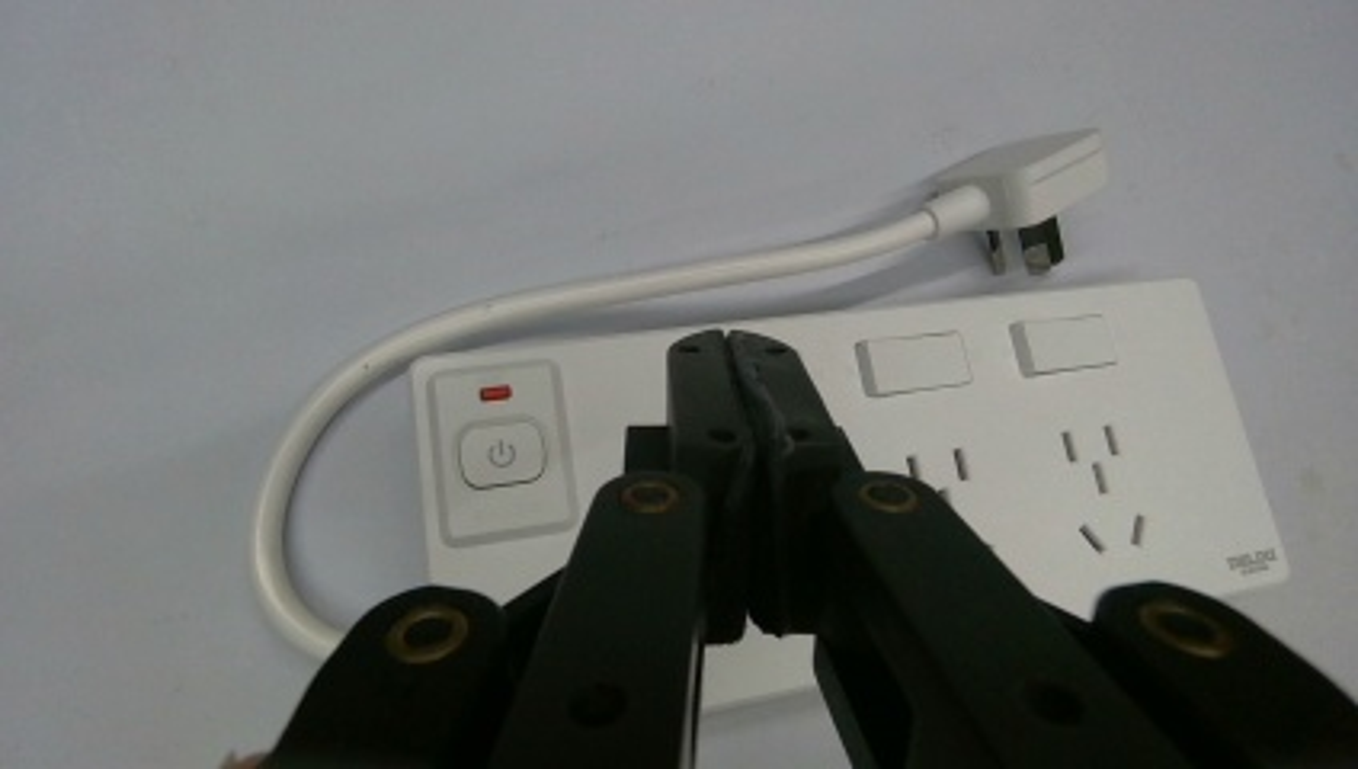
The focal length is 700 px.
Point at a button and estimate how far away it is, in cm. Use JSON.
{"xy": [501, 456], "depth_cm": 15.1}
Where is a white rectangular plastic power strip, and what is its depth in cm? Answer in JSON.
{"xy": [1045, 402], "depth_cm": 17.7}
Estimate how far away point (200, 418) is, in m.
0.17
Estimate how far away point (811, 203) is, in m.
0.21
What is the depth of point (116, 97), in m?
0.18
